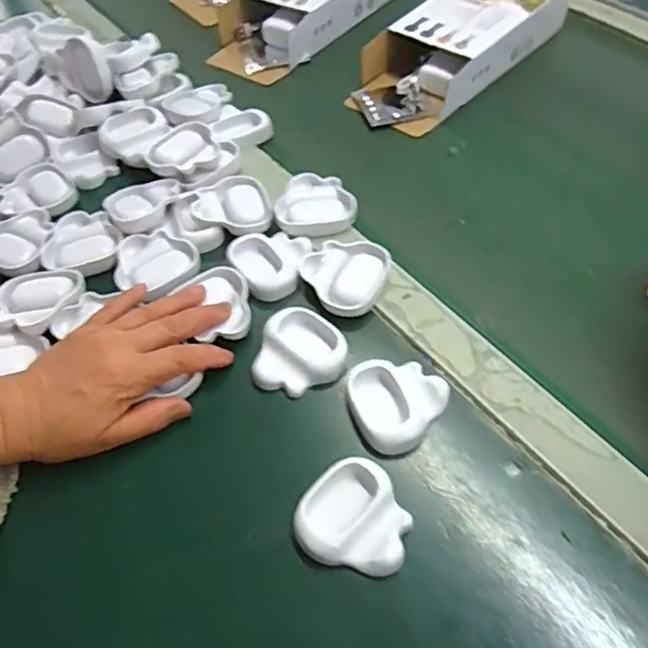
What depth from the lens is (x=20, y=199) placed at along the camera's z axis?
20.95 inches

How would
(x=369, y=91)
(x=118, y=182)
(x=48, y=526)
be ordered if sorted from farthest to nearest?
(x=369, y=91) > (x=118, y=182) > (x=48, y=526)

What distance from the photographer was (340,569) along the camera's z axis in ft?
1.13

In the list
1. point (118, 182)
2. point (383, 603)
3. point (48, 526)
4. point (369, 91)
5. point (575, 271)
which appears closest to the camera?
point (383, 603)

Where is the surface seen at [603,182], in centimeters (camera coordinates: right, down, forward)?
(22.2, -11.2, 48.8)

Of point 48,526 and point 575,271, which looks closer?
point 48,526

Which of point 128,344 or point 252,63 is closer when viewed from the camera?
point 128,344

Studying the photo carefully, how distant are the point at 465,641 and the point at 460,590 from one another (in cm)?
2.4

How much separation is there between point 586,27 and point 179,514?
0.62 metres

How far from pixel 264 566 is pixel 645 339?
298mm

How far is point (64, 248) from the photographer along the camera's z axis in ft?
1.61

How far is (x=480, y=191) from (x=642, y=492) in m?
0.27

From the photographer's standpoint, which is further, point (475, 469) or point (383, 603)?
point (475, 469)

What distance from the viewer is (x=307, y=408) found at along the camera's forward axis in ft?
1.33

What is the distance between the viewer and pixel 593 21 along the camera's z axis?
2.093ft

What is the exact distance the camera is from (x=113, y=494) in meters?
0.38

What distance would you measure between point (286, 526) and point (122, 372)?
136 millimetres

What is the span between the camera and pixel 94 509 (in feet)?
1.23

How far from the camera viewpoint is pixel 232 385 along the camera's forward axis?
41.7 cm

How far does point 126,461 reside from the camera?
0.39 meters

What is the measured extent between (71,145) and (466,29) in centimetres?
38.4

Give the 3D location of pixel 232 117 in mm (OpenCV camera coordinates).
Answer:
(-86, -195, 574)

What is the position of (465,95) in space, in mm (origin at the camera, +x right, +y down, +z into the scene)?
(133, -215, 575)
